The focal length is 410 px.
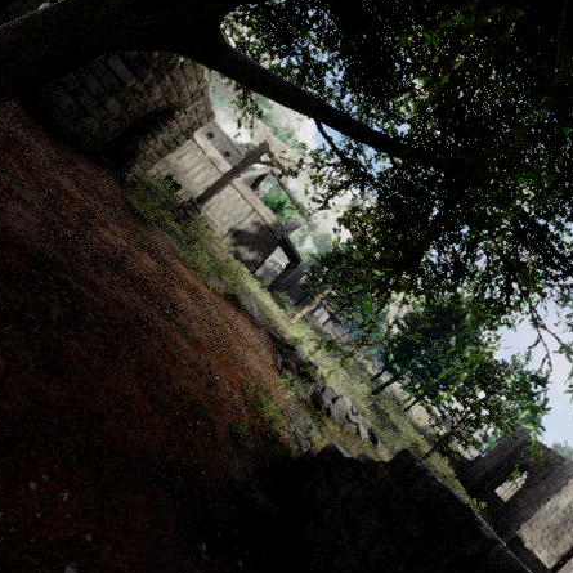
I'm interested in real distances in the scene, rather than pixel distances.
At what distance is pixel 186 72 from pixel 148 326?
31.9 ft

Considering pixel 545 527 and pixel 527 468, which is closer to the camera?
pixel 545 527

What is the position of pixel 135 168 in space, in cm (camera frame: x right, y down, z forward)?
(-560, -436, 1704)

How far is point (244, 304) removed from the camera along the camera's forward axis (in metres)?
13.4

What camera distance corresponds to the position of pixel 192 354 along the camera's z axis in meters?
8.01

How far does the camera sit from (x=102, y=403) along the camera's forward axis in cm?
494

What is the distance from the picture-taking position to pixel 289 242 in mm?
29169

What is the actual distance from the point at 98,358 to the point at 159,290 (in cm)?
387

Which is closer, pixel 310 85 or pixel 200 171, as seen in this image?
pixel 310 85

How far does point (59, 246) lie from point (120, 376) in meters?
2.92

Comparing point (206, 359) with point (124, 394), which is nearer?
point (124, 394)

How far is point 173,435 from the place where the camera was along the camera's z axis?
5.57m

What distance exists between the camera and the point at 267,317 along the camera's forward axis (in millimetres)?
16035

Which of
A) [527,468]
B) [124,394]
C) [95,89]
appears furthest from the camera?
[527,468]

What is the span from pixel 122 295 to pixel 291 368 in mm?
6345

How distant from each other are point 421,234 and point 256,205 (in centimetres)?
2755

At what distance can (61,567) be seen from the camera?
3.20 meters

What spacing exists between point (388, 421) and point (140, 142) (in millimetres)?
18430

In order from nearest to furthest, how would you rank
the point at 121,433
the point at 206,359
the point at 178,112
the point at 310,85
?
1. the point at 121,433
2. the point at 310,85
3. the point at 206,359
4. the point at 178,112

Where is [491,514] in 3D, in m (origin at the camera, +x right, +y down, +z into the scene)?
(12.54, 13.99, 22.64)

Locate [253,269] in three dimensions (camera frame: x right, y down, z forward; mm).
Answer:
(-2154, -978, 28936)

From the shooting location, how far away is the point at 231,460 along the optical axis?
20.8 ft

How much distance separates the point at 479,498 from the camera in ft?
85.0
